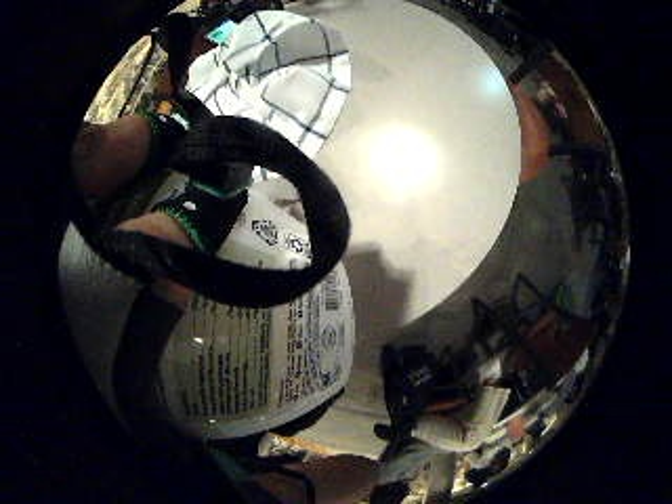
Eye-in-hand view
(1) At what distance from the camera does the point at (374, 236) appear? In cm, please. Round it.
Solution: Approx. 14 cm
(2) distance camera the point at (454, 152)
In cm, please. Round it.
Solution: Approx. 11 cm
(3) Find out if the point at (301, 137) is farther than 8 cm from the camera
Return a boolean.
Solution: True
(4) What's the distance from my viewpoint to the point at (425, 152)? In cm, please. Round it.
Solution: Approx. 11 cm
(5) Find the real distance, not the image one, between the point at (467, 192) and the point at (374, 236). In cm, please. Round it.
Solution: Approx. 9 cm
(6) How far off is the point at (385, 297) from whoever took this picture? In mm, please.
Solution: Approx. 152 mm
